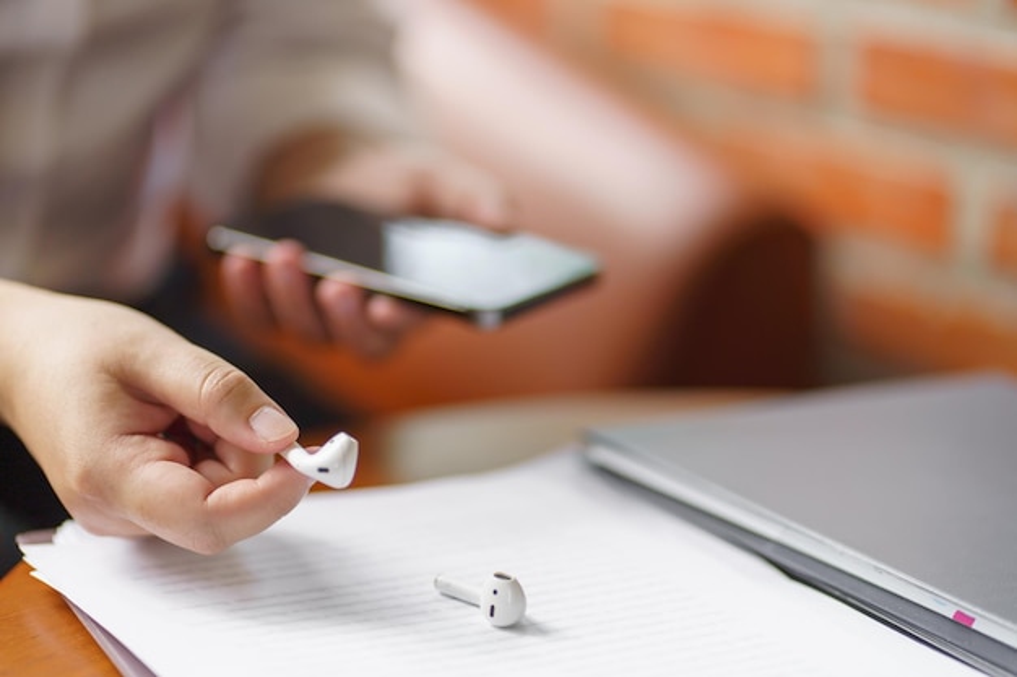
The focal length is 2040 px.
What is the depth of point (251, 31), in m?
1.118
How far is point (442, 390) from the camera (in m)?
1.259
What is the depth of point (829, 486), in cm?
71.9
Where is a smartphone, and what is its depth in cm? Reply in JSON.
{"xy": [419, 257], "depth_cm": 84.6}
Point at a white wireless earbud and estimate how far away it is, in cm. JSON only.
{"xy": [489, 598], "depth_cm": 63.4}
